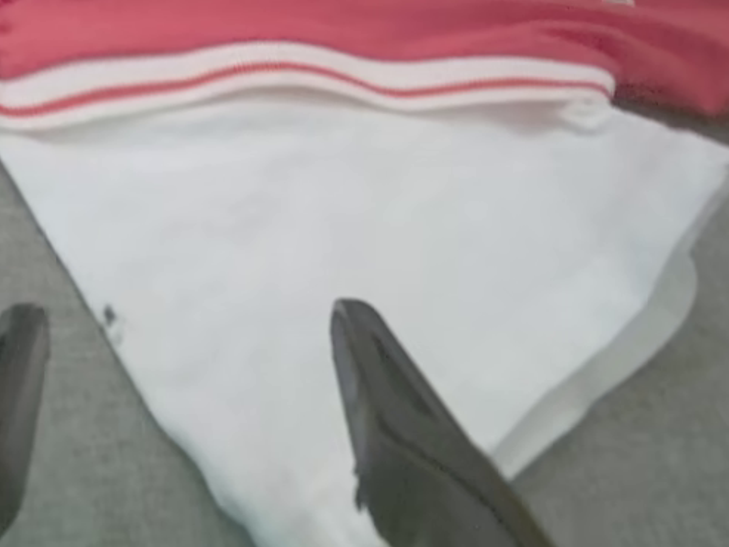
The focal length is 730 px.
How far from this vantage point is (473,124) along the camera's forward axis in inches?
7.55

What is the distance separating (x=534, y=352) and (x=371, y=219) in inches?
1.71

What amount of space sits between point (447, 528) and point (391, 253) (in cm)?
9.1

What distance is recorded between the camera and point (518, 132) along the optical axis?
0.633 ft

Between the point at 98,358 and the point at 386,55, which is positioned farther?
the point at 386,55

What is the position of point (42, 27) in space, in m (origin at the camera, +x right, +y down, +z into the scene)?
(-0.081, -0.064, 0.172)

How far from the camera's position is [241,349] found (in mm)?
141

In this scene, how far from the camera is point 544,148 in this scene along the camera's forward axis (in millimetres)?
190

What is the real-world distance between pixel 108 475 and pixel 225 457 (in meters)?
0.02

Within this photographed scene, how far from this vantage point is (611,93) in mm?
219

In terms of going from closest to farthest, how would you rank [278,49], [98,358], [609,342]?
[98,358], [609,342], [278,49]

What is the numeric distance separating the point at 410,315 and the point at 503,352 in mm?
20

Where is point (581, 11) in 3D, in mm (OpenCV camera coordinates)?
(56, -70, 210)

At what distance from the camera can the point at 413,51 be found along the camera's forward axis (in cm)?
19.8

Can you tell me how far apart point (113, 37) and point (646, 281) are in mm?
134

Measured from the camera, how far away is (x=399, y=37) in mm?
199

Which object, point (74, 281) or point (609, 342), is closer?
point (74, 281)

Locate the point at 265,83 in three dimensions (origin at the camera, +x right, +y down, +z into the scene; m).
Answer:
(-0.024, -0.047, 0.178)

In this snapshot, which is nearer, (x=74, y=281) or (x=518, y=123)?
(x=74, y=281)

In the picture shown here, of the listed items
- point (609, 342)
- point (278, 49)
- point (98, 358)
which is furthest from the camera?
point (278, 49)

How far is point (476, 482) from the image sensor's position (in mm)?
79

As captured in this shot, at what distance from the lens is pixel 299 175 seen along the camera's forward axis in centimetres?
16.8

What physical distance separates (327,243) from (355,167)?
0.079ft
